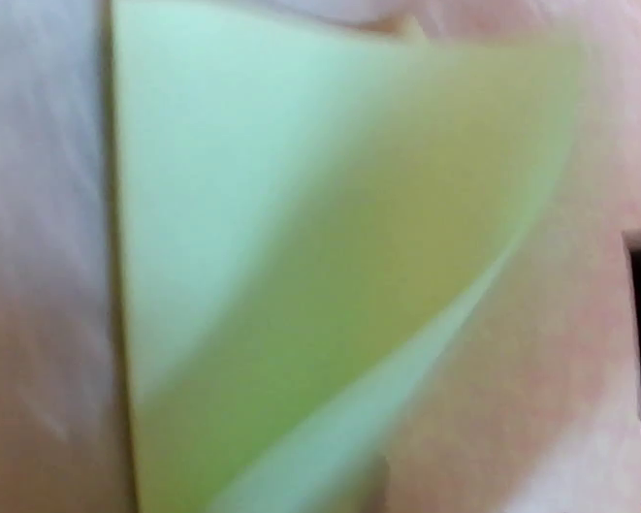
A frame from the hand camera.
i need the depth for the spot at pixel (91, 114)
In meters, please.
0.076
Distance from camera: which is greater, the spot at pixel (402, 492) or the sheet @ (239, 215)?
spot at pixel (402, 492)
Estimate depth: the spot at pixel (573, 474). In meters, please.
0.267
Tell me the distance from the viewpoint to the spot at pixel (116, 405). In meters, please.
0.082
